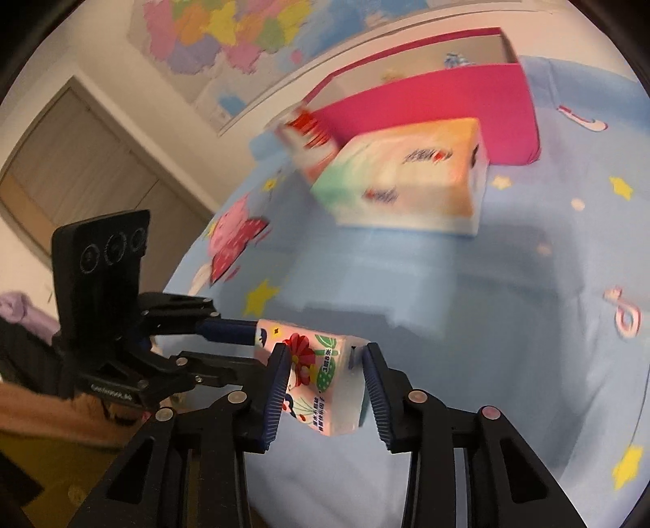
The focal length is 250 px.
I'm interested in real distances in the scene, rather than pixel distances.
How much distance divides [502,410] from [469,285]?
0.075m

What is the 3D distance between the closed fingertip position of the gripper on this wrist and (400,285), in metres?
0.068

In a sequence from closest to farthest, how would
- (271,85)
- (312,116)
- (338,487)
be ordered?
(338,487) < (312,116) < (271,85)

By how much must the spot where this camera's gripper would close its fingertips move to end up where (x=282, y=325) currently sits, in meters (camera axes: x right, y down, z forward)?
(-0.026, -0.014, 0.009)

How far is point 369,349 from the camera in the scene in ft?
0.359

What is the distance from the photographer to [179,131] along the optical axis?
79.9cm

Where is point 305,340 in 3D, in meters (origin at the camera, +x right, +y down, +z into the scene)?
(-0.011, 0.028, 0.123)

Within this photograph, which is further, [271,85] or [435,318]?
[271,85]

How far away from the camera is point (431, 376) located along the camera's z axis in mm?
119

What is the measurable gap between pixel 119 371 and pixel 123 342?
0.030 metres

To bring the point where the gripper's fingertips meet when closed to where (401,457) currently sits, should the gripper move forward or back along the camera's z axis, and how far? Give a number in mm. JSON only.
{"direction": "back", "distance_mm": 27}

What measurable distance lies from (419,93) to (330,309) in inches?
7.30

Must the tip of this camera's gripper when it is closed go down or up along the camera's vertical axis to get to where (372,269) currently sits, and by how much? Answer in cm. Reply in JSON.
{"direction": "up", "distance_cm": 4.9}

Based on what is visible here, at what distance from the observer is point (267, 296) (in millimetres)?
241

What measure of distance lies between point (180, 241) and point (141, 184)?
44.6 cm

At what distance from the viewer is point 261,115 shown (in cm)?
52.9

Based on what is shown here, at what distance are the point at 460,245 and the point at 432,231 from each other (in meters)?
0.024

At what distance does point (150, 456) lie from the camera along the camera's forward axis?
0.154ft

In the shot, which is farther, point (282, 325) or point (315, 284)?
point (315, 284)

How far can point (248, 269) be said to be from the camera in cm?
29.3

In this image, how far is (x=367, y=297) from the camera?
172mm

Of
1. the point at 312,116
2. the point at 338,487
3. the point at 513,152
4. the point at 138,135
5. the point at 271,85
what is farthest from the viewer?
the point at 138,135

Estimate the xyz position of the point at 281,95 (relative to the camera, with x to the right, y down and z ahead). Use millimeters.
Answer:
(-102, -429, 438)

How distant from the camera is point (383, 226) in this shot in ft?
0.640

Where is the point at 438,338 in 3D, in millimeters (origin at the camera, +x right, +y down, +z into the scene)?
(62, 29, 128)

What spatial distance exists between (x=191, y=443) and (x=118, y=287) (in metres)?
0.144

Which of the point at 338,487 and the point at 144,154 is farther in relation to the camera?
the point at 144,154
